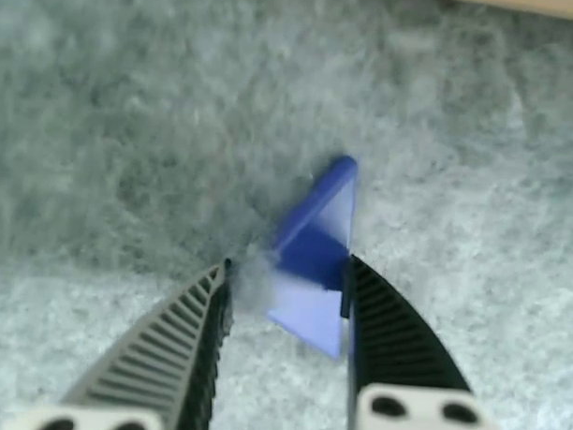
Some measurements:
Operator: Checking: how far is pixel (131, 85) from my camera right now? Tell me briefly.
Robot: Judging by eye, pixel (131, 85) is 9.3 centimeters from the camera.
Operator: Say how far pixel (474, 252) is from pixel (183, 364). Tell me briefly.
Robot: Pixel (474, 252) and pixel (183, 364) sit about 9.8 centimeters from each other.
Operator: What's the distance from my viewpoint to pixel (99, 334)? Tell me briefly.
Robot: Measured from the camera, pixel (99, 334) is 11.8 centimeters away.
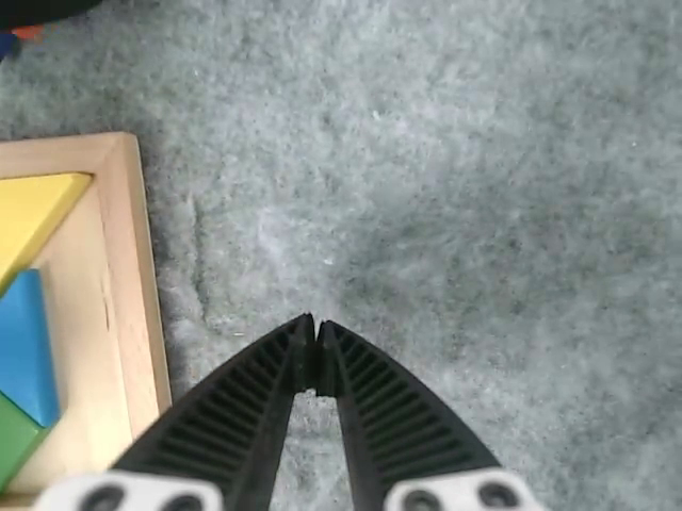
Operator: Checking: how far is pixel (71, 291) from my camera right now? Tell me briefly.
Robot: Judging by eye, pixel (71, 291) is 15.1 centimeters from the camera.
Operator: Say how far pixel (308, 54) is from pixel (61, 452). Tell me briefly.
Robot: Pixel (308, 54) and pixel (61, 452) sit about 14.9 centimeters from each other.
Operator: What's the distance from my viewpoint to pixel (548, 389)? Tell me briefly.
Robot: Measured from the camera, pixel (548, 389) is 14.8 centimeters away.
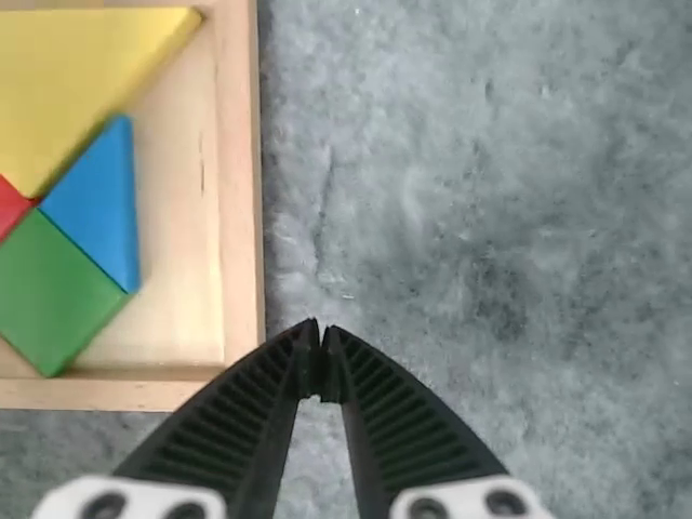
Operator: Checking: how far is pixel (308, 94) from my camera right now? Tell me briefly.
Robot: Judging by eye, pixel (308, 94) is 14.0 centimeters from the camera.
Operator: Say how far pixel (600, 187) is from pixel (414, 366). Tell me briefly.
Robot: Pixel (600, 187) and pixel (414, 366) sit about 7.4 centimeters from each other.
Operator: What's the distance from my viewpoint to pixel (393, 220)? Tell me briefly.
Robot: Measured from the camera, pixel (393, 220) is 14.4 centimeters away.
